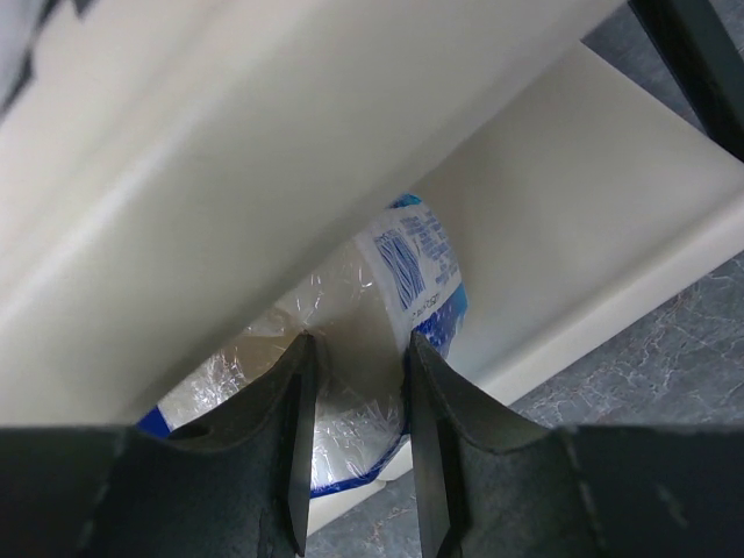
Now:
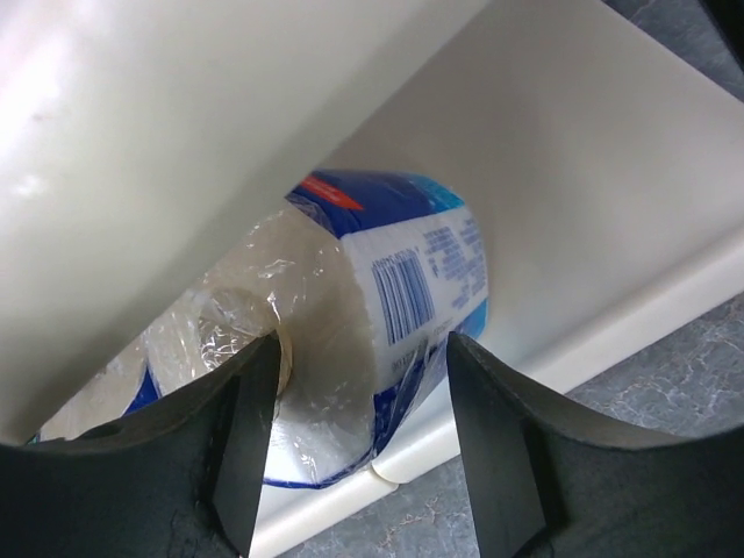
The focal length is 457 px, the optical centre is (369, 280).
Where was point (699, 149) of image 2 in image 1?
[645, 156]
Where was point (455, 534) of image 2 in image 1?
hidden
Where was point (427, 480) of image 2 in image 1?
[411, 474]
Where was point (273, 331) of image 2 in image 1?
moved
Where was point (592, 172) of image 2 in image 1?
[554, 177]
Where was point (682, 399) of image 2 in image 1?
[641, 380]
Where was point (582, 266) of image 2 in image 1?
[549, 264]
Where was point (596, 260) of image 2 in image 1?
[562, 258]
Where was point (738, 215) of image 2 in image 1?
[681, 214]
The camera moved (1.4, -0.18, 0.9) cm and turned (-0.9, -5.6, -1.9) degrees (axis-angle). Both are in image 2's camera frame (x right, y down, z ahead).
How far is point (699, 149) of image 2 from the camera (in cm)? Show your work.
Same point in image 1: (645, 156)
Lens distortion: small
Corrected for the turn = (645, 156) rotated by (0.9, 5.6, 1.9) degrees = (716, 150)
Shift in x = 716 - 699 = 17 px
Pixels from centre = 716 - 369 = 347 px
Depth = (focal length * move right - pixels from centre * move ahead) / shift = (457 * 1.4 - 347 * 0.9) / 17 = (639.8 - 312.3) / 17 = 327.5 / 17 = 19.3 cm
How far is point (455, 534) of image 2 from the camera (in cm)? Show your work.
Same point in image 1: hidden, so can't triangulate
Depth by eye: about 23.4 cm
